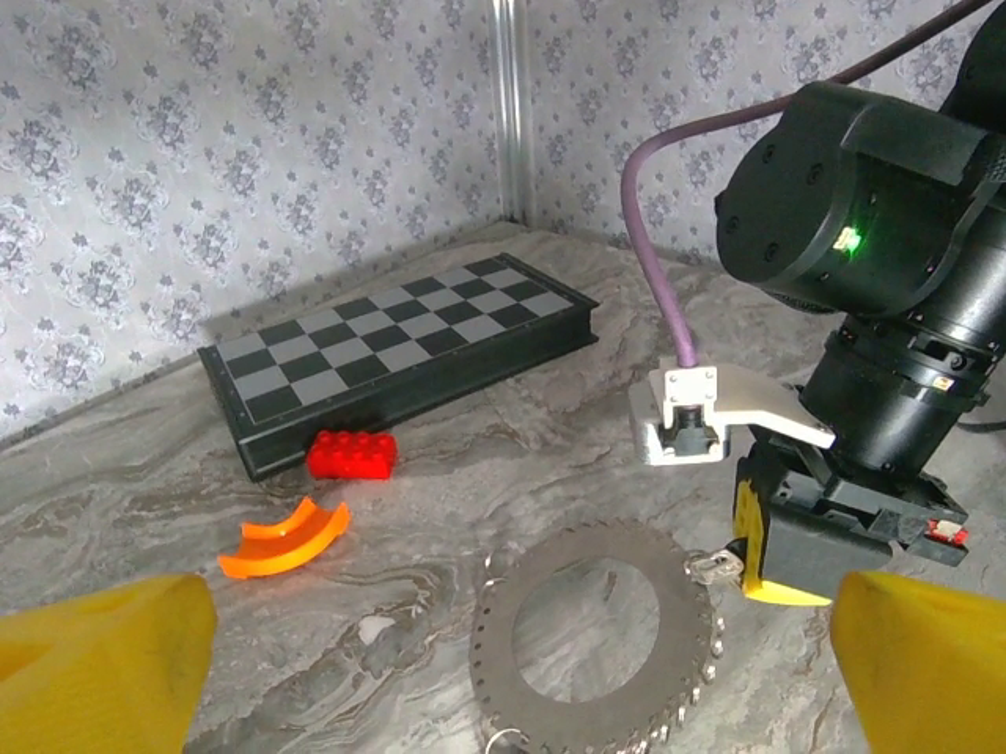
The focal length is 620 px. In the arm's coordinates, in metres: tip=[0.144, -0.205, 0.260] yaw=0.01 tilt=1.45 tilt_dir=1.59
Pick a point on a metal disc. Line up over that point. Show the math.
Metal disc: at (631, 715)
Spot straight below the gripper: below the picture
Offset right in the picture ≈ 0.042 m
Offset up in the picture ≈ 0.103 m
Picture right, in the arm's axes = (cos(yaw), sin(yaw)) = (cos(0.01), sin(0.01)) = (1.000, 0.010)
Picture up, in the arm's axes = (-sin(yaw), cos(yaw)) = (-0.010, 1.000)
Move = offset right × picture right + offset up × picture up = 0.042 × (1.000, 0.010) + 0.103 × (-0.010, 1.000) = (0.041, 0.103) m
Target = tip + move = (0.144, -0.205) + (0.041, 0.103) = (0.185, -0.102) m
Distance to move = √(0.041² + 0.103²) = 0.111 m
Lined up before moving (within 0.02 m)? 0.111 ≥ 0.02, so no
